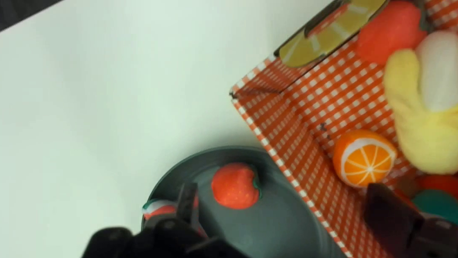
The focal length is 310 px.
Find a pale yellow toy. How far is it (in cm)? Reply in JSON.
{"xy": [436, 121], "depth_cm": 25.0}
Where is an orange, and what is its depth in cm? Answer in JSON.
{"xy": [364, 151], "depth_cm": 28.5}
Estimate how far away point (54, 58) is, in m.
0.404
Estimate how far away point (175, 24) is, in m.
0.354
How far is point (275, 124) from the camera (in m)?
0.280
